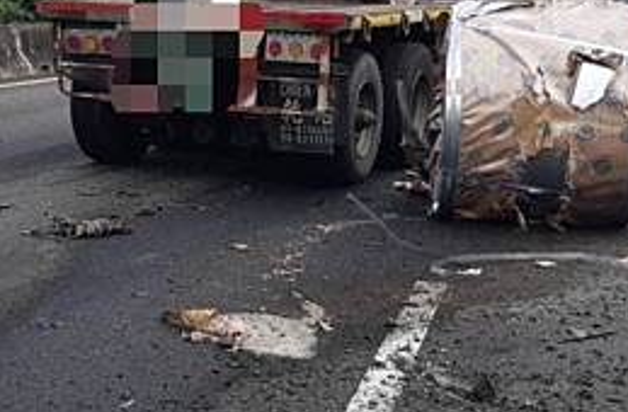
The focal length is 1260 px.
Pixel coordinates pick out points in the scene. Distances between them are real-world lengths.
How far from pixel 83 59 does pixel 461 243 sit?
12.0 ft

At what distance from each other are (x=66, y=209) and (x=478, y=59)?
2.98 m

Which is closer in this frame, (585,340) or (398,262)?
(585,340)

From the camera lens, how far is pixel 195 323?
5.88 metres

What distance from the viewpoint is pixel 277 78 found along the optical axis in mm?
9012

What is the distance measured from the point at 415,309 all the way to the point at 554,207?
2.30 m

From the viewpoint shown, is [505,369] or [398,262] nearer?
[505,369]

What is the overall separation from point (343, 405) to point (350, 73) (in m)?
4.91

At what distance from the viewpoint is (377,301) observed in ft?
21.2

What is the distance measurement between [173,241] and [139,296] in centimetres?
140

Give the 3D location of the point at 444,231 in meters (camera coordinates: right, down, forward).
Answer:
(0.85, 0.16, 8.26)

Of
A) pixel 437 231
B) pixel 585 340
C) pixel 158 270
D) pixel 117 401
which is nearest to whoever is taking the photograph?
pixel 117 401

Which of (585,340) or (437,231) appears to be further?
(437,231)

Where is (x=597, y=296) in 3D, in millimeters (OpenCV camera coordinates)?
(1484, 473, 6694)

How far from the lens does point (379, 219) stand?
867 centimetres

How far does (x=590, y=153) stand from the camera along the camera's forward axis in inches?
318

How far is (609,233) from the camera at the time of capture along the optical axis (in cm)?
838

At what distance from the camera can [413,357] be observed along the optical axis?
217 inches

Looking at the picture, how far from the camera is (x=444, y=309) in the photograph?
6.33 meters

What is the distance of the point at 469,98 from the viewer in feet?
26.8

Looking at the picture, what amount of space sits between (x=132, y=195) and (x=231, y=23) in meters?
1.47

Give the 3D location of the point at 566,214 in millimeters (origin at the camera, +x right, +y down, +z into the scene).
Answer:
(1651, 53, 8344)

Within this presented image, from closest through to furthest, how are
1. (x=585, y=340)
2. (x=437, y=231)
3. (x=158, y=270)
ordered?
(x=585, y=340), (x=158, y=270), (x=437, y=231)
